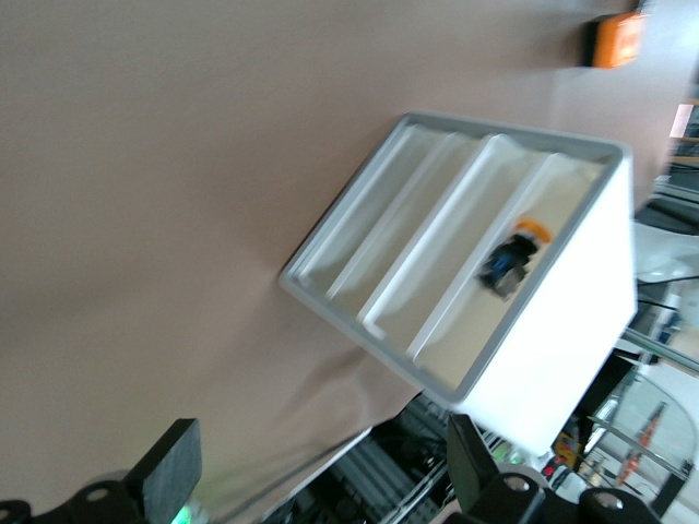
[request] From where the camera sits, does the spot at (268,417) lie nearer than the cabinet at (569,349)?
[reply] no
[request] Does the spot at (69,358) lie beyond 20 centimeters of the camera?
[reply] yes
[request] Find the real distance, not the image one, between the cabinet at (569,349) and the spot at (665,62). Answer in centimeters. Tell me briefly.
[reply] The distance of the cabinet at (569,349) from the spot at (665,62) is about 97.4 centimeters.
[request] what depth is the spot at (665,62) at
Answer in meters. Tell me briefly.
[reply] In this image, the depth of the spot at (665,62) is roughly 1.028 meters.
